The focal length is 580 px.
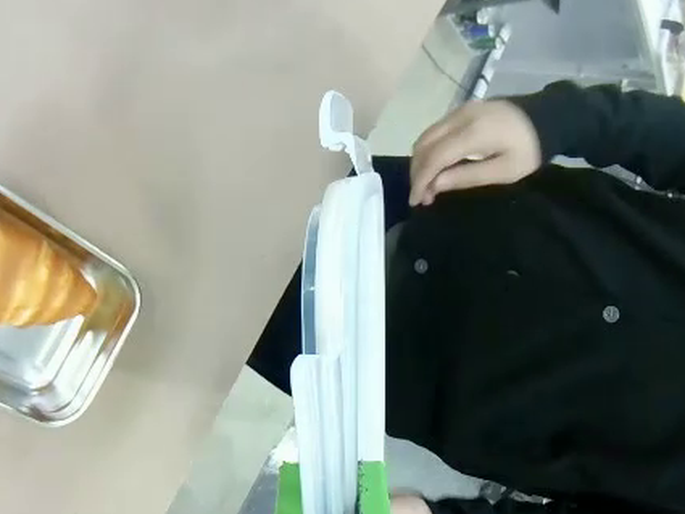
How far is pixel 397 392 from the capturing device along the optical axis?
0.605m

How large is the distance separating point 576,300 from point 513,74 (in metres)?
2.369

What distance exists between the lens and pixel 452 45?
2.261 metres

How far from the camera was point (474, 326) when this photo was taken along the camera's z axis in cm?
53.8

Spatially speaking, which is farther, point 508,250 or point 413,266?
point 413,266

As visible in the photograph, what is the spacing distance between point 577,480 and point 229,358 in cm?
34.2

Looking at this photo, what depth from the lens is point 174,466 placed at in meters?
0.516

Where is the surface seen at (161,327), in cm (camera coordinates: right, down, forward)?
(-15.5, 6.0, 48.4)

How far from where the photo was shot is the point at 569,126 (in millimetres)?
505

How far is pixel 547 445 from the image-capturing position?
48.0 centimetres

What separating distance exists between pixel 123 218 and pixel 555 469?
42.5cm

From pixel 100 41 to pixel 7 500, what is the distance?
1.230 ft

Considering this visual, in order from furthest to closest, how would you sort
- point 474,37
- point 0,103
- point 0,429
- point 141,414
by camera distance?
point 474,37 > point 141,414 > point 0,429 > point 0,103

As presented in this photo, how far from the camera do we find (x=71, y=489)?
1.430 feet

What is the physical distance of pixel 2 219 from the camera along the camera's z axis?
13.57 inches

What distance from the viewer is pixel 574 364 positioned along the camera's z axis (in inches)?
18.41

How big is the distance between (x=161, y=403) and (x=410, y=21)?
499mm

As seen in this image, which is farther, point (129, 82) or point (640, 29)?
point (640, 29)

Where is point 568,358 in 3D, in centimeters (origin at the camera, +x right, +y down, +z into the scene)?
(19.5, 8.3, 47.2)

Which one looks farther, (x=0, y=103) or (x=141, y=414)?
(x=141, y=414)

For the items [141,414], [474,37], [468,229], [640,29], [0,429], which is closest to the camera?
[0,429]

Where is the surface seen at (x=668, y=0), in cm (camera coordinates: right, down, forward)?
(96.8, -77.8, 143.4)

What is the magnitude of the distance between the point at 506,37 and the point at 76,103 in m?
2.511
